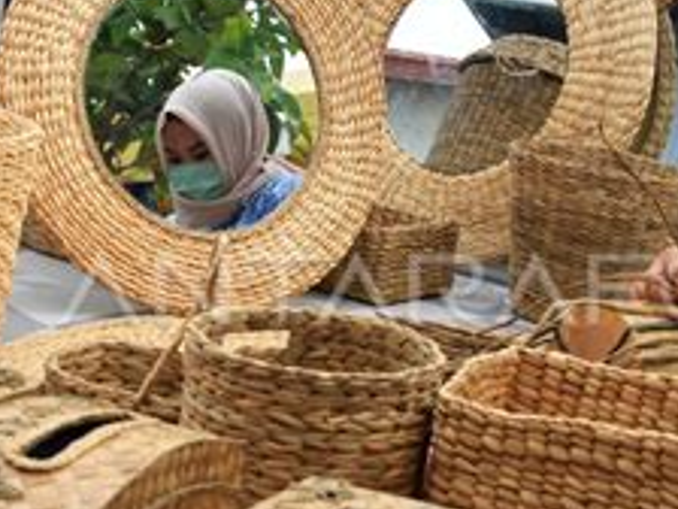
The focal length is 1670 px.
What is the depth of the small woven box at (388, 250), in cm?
429.7
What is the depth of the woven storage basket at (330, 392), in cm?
218.8
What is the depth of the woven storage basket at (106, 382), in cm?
244.8
